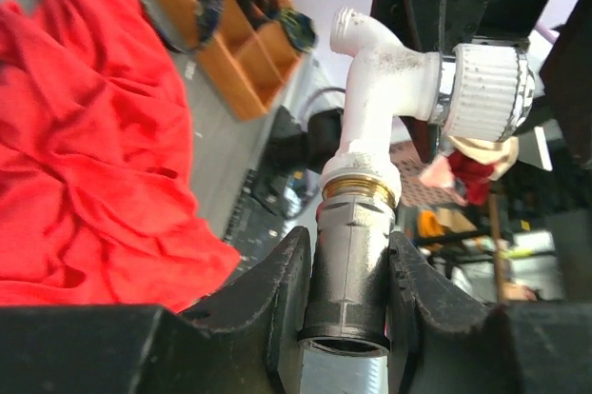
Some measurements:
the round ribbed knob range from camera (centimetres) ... 14.9
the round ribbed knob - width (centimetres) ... 3.0
